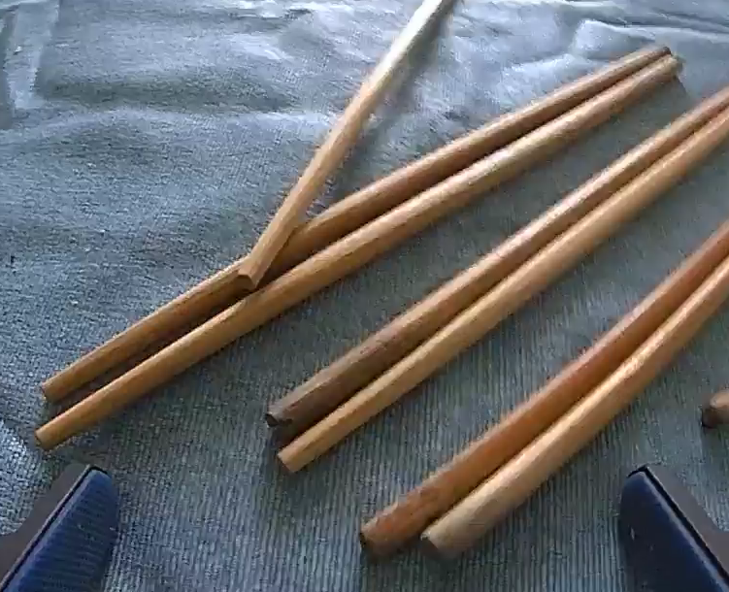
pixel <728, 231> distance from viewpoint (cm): 14.7
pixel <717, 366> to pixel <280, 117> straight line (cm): 14.5
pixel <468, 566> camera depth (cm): 10.4
